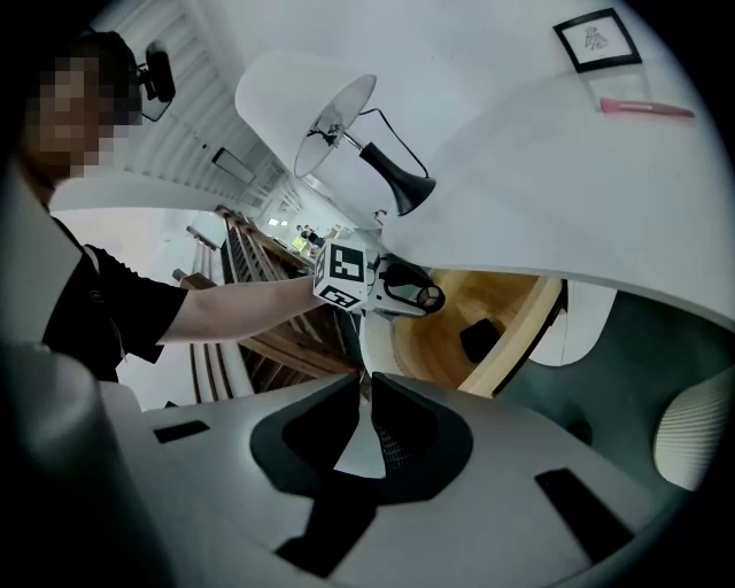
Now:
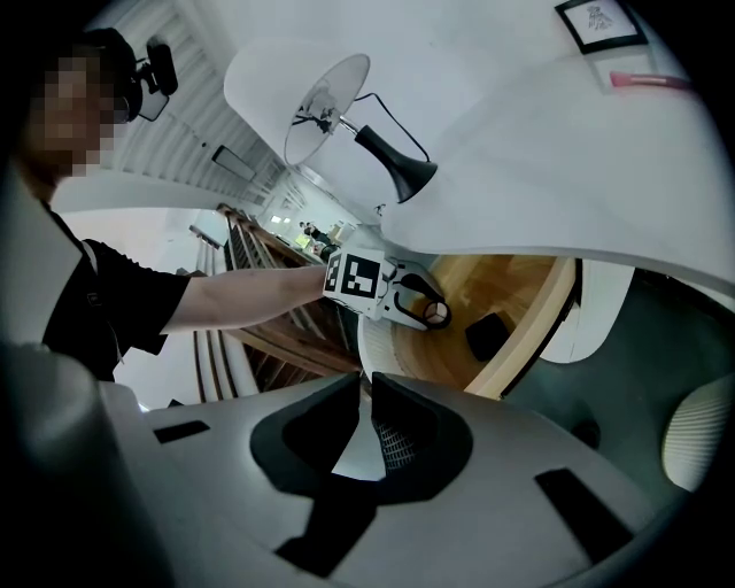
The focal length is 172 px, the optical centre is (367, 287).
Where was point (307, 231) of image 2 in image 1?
[304, 234]
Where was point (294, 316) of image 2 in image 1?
[293, 321]
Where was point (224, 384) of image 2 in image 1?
[220, 386]
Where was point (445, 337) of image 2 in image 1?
[440, 340]
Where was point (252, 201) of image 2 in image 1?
[250, 203]
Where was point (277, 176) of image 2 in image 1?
[275, 179]
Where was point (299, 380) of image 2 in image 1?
[297, 381]
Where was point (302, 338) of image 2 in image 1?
[300, 341]
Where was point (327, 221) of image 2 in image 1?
[324, 224]
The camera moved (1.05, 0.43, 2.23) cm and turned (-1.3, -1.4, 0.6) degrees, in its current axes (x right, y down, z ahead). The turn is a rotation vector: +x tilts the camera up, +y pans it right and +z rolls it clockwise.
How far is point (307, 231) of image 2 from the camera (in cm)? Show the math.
Match in image 1: (304, 234)
Lens distortion: small
With the camera's turn undone = (304, 234) rotated by (1.3, 1.4, -0.6) degrees = (308, 231)
Parallax in x = 308 - 307 = 1 px, too small to triangulate
Depth ≈ 395.2 cm
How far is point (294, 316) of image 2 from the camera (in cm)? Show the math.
Match in image 1: (293, 321)
Lens distortion: small
With the camera's turn undone = (293, 321) rotated by (1.3, 1.4, -0.6) degrees = (299, 317)
Parallax in x = 299 - 294 = 5 px, too small to triangulate
Depth ≈ 122.2 cm
